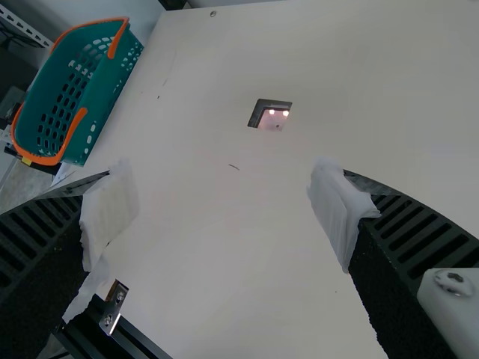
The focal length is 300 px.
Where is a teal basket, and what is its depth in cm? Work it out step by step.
Location: (62, 116)
Edges: (38, 162), (111, 19)
Span in the image = √((111 − 38)² + (162 − 19)²) = 161 px
Physical span ≈ 37.7 cm
Depth = focal length × physical span ÷ span in the image = 300 × 37.7 ÷ 161 = 70.2 cm
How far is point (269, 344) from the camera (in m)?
0.347
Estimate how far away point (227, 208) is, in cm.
43.2
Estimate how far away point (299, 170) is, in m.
0.399
